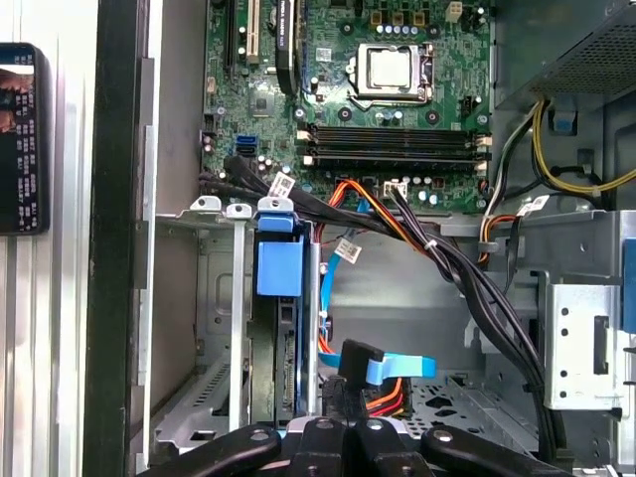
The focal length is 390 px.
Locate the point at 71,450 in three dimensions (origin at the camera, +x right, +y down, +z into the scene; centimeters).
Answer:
(-21.9, 18.4, 34.4)

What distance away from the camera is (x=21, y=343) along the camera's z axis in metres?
0.346

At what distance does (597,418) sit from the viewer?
0.663ft

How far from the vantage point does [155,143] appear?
18.0cm

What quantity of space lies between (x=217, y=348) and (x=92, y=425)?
170 millimetres

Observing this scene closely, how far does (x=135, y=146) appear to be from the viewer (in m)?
0.176

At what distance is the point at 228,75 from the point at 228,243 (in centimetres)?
14.4

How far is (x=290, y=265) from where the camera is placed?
0.192m

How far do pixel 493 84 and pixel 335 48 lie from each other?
0.469ft

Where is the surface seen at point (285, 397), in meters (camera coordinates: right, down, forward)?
(-0.016, 0.078, 0.197)

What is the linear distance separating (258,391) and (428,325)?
0.658ft

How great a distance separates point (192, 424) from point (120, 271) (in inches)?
3.73

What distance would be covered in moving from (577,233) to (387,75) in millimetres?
196

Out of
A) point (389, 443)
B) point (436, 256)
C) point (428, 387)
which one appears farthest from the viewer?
point (428, 387)

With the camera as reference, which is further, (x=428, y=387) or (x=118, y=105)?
(x=428, y=387)

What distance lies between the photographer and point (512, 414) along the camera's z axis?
0.276 metres

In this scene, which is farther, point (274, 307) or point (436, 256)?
point (436, 256)

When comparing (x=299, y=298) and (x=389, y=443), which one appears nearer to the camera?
(x=389, y=443)

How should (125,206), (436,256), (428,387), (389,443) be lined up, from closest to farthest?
1. (389,443)
2. (125,206)
3. (436,256)
4. (428,387)

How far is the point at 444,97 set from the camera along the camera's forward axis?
0.335 m

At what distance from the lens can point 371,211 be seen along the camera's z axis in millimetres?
292

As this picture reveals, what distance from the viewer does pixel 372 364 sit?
0.461ft

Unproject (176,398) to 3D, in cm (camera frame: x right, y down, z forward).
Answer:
(-9.1, 10.0, 25.1)
